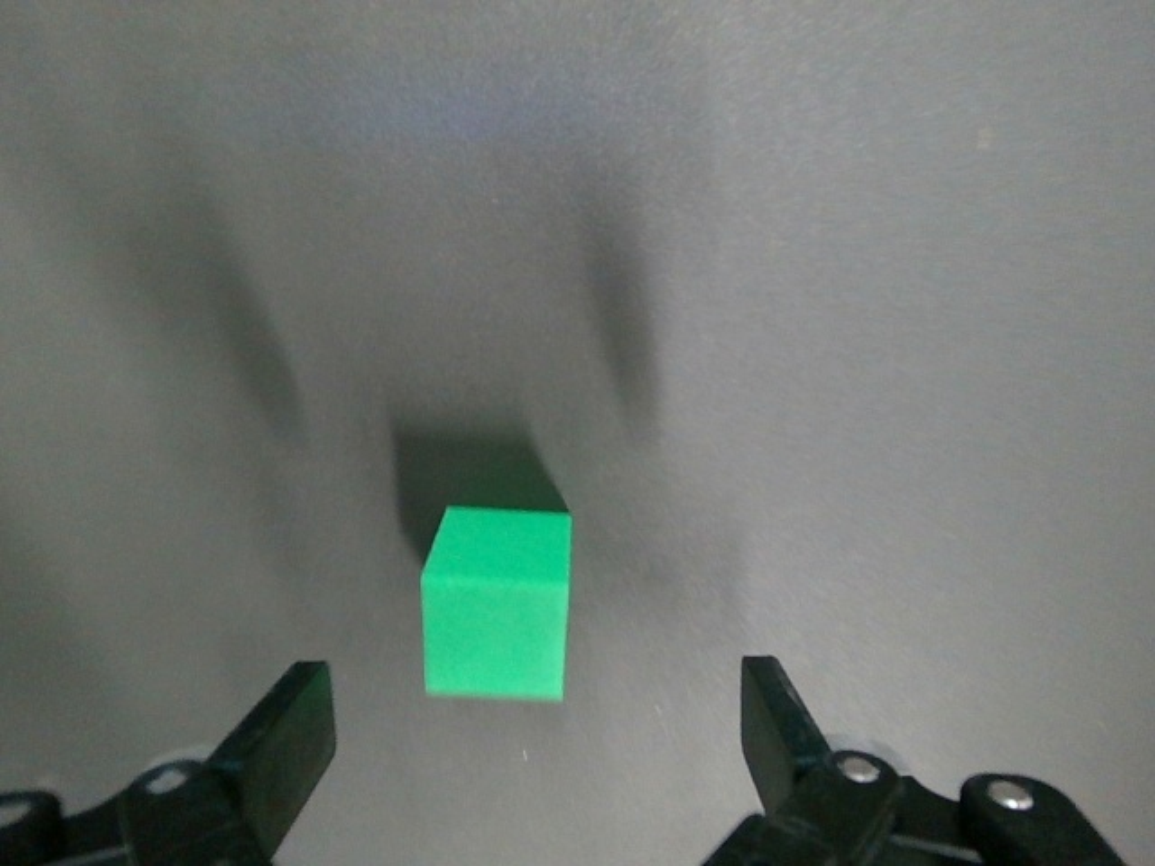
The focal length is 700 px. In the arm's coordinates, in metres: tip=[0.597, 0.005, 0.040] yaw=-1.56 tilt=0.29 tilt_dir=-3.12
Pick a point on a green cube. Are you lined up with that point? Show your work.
Green cube: at (495, 603)
Going straight down, the gripper lands at: (541, 678)
Gap right in the picture ≈ -0.010 m
Gap up in the picture ≈ 0.022 m
Picture right, in the arm's axes = (cos(yaw), sin(yaw)) = (cos(-1.56), sin(-1.56)) = (0.011, -1.000)
Picture up, in the arm's axes = (-sin(yaw), cos(yaw)) = (1.000, 0.011)
Move = gap right · picture right + gap up · picture up = -0.010 · (0.011, -1.000) + 0.022 · (1.000, 0.011) = (0.022, 0.010) m
Target = tip + move = (0.597, 0.005) + (0.022, 0.010) = (0.619, 0.015) m
Distance to move = √(0.022² + 0.010²) = 0.024 m
Lined up (within 0.02 m)? 0.024 ≥ 0.02, so no
